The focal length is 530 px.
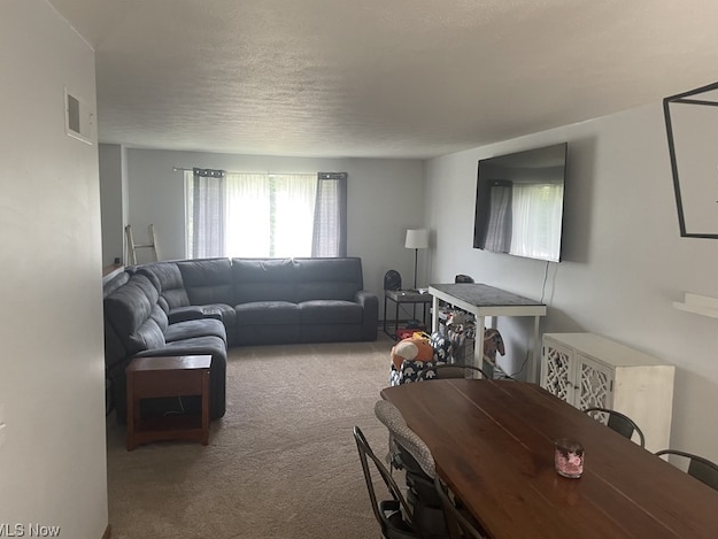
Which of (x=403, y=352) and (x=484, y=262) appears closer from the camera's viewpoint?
(x=403, y=352)

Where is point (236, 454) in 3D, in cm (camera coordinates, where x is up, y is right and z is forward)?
(-122, -81, 347)

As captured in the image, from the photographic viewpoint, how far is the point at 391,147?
5.69 m

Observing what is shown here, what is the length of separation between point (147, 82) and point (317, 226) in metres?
4.34

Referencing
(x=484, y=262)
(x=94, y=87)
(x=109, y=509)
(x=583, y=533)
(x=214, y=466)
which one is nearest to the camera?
(x=583, y=533)

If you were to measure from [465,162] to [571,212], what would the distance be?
213cm

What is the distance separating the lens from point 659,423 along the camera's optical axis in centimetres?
296

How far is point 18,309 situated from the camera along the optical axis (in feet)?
5.08

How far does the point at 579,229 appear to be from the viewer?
391cm

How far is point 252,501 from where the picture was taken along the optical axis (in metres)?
2.92

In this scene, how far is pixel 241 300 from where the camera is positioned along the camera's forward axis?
666 cm

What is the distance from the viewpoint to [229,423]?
3960 millimetres

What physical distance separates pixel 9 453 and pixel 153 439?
220cm

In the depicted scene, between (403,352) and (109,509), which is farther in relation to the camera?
(403,352)

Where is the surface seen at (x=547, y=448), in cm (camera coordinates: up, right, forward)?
(-66, 69, 194)

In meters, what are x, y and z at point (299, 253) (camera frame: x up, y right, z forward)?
(0.22, -0.82, 7.18)

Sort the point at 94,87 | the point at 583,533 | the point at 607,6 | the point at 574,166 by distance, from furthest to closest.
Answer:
the point at 574,166 > the point at 94,87 > the point at 607,6 > the point at 583,533

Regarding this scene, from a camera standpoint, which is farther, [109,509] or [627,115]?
[627,115]

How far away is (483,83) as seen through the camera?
2.76 m

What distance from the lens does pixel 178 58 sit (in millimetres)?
2381

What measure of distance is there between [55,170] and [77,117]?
1.22 ft

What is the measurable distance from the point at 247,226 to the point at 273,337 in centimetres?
161

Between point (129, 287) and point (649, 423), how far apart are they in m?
4.01
